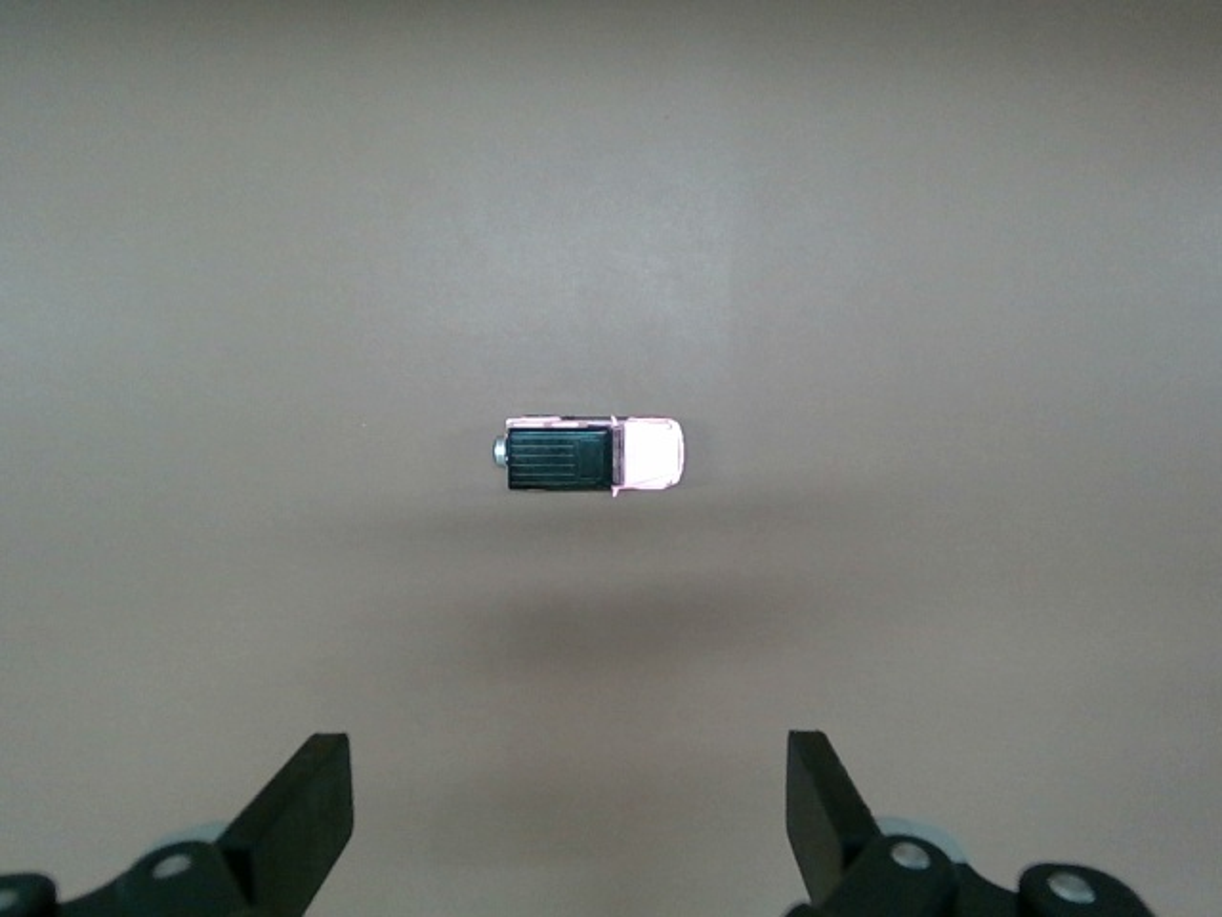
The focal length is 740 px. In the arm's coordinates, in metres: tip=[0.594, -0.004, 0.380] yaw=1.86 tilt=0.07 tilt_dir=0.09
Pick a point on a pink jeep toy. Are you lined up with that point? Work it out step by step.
Pink jeep toy: pixel (592, 453)
Where the gripper would land: (609, 478)
Offset right in the image: about -0.010 m
Offset up in the image: about 0.018 m
Image right, in the arm's axes = (cos(yaw), sin(yaw)) = (cos(1.86), sin(1.86)) = (-0.285, 0.958)
Image up, in the arm's axes = (-sin(yaw), cos(yaw)) = (-0.958, -0.285)
Move = offset right * image right + offset up * image up = -0.010 * (-0.285, 0.958) + 0.018 * (-0.958, -0.285) = (-0.014, -0.015) m
New position = tip + move = (0.594, -0.004) + (-0.014, -0.015) = (0.580, -0.019) m
Distance to move = sqrt((-0.014)^2 + (-0.015)^2) = 0.021 m
Lined up (within 0.02 m)? 0.021 >= 0.02, so no
